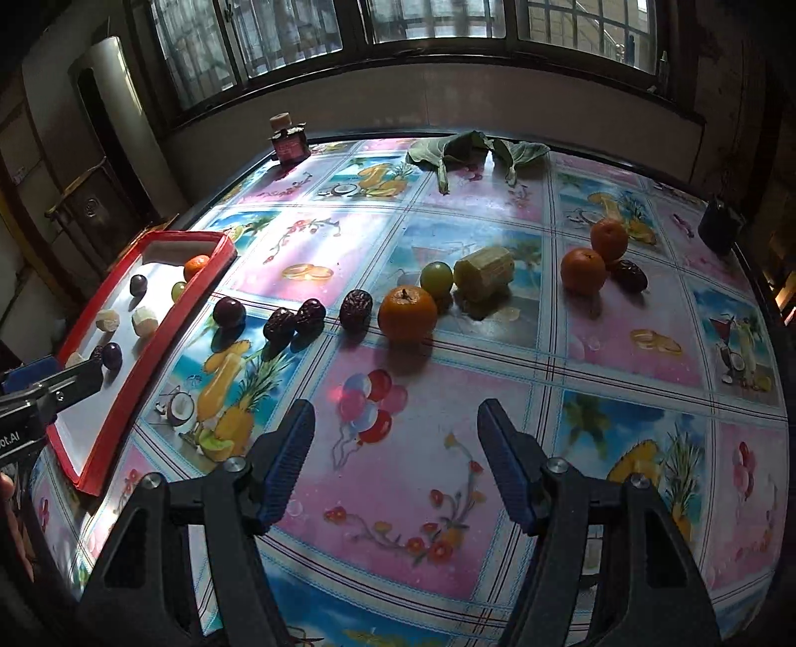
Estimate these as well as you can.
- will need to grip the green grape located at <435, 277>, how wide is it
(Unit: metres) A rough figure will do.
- Just about 0.02 metres.
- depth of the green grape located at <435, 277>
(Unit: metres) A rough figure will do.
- 0.20 metres, roughly.
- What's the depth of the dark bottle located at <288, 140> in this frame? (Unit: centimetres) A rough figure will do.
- The dark bottle located at <288, 140> sits about 41 centimetres away.
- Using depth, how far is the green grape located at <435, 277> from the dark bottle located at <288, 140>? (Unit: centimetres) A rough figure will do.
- Looks like 39 centimetres.
